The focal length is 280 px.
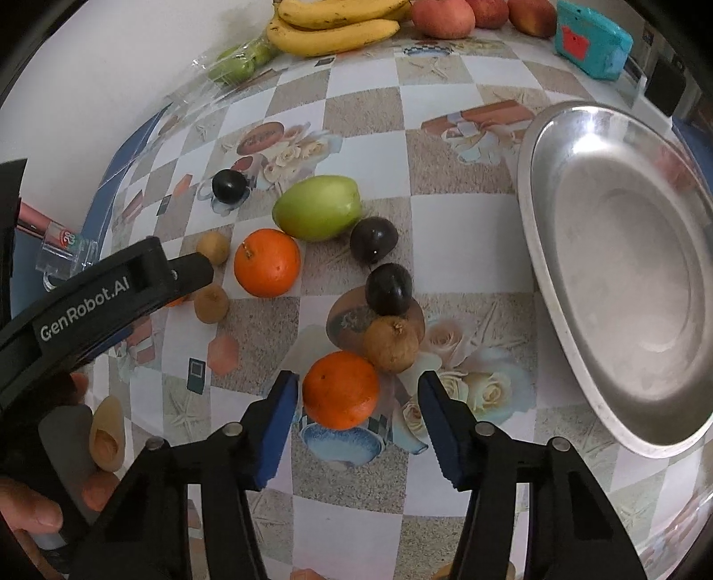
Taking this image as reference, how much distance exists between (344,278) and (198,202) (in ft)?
0.576

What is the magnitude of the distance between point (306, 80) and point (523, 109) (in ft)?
0.699

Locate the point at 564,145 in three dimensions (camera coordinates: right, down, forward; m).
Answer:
(0.137, -0.106, 0.116)

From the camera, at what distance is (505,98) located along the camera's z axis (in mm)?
148

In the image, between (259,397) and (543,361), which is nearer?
(543,361)

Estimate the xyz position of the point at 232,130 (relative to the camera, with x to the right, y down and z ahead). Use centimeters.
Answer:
(-13.0, -18.7, 22.6)

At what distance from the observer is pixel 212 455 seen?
0.205 ft

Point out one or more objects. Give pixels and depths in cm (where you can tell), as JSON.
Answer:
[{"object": "orange", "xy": [340, 389], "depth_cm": 11.2}, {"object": "brown fruit", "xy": [392, 343], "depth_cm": 11.7}, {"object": "wide metal bowl", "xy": [575, 147]}]

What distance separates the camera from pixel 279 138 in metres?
0.200

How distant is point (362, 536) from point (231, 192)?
9.94 inches

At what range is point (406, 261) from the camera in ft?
0.483

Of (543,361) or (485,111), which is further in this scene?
(485,111)

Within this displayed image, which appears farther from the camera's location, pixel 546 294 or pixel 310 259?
pixel 310 259

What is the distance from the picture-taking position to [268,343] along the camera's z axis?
0.525 feet

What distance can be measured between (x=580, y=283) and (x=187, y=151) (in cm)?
39.6

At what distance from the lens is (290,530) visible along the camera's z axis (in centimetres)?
13.0

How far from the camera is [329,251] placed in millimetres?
162

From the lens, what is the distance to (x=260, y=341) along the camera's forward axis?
0.162m
